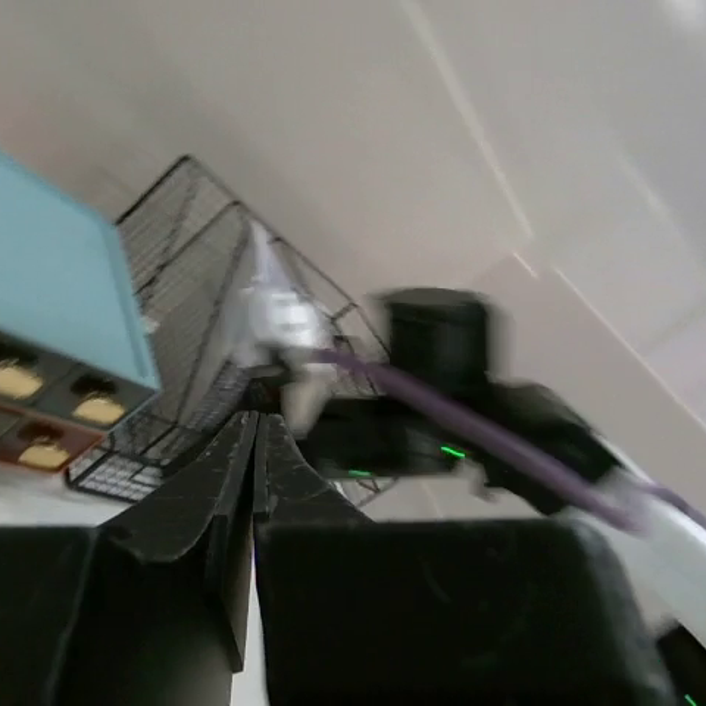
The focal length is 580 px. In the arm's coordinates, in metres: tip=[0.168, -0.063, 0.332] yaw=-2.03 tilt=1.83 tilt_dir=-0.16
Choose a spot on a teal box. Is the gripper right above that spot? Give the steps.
Teal box: at (34, 316)
Going straight down, the gripper lands: left of the picture
Offset right in the picture ~ -0.049 m, ignoring height (the point only appears right of the landing spot because of the viewpoint)
Offset up in the picture ~ 0.261 m
Picture right, in the arm's axes = (cos(yaw), sin(yaw)) = (cos(-2.03), sin(-2.03)) = (-0.443, -0.896)
Picture up, in the arm's axes = (-sin(yaw), cos(yaw)) = (0.896, -0.443)
Move = offset right * picture right + offset up * picture up = -0.049 * (-0.443, -0.896) + 0.261 * (0.896, -0.443) = (0.256, -0.072) m
New position = tip + move = (0.168, -0.063) + (0.256, -0.072) = (0.424, -0.135) m
Distance to move = sqrt(0.256**2 + (-0.072)**2) = 0.266 m
Lined up (within 0.02 m)? 0.266 >= 0.02, so no
